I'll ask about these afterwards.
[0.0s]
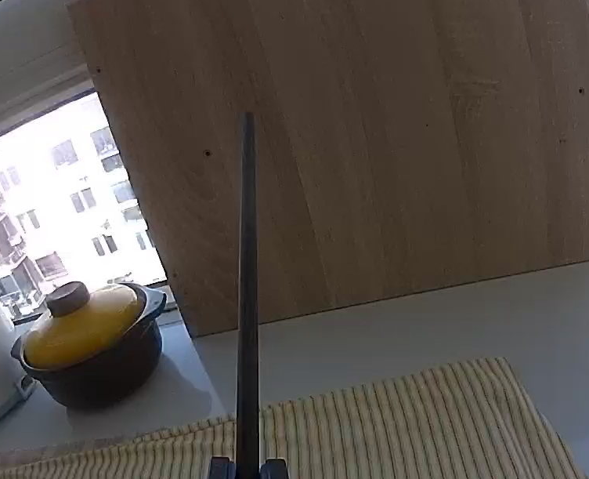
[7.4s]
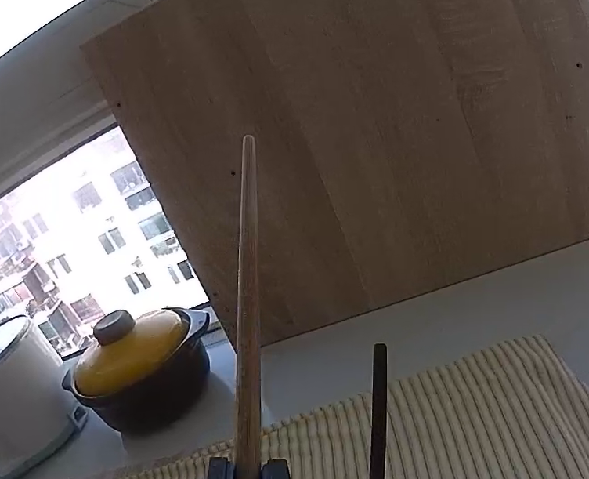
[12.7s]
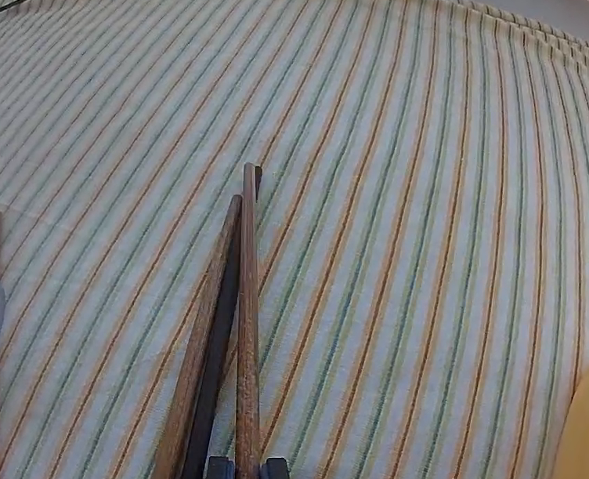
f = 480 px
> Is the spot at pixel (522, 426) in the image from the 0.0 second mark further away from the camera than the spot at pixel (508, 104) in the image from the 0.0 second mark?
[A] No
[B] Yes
A
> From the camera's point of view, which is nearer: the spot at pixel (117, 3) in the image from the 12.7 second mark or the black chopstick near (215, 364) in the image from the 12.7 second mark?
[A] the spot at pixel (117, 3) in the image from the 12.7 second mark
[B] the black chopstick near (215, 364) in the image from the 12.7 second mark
B
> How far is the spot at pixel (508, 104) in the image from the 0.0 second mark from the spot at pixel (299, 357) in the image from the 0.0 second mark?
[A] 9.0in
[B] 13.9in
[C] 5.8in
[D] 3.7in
B
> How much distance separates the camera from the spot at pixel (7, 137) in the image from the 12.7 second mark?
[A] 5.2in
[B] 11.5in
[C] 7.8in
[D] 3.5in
C
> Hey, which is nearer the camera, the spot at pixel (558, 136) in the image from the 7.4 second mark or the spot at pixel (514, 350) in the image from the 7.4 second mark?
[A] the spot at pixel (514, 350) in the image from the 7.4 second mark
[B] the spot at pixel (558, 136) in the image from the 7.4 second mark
A
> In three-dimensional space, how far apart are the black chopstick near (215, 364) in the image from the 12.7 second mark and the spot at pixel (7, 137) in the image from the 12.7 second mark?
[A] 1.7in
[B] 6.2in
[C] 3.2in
B
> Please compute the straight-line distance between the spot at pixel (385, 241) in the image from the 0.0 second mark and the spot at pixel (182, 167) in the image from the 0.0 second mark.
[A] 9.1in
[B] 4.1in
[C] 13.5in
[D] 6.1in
A
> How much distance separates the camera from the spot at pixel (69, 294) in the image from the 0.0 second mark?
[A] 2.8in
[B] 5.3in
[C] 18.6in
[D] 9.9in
C
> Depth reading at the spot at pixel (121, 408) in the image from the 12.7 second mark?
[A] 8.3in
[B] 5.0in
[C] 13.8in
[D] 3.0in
B
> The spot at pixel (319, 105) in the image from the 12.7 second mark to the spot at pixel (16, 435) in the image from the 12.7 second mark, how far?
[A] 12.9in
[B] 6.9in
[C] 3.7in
B
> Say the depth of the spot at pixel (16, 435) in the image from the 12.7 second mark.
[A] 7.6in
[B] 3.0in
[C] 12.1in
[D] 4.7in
D
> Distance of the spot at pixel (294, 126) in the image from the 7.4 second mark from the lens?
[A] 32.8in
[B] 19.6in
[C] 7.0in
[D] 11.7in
B
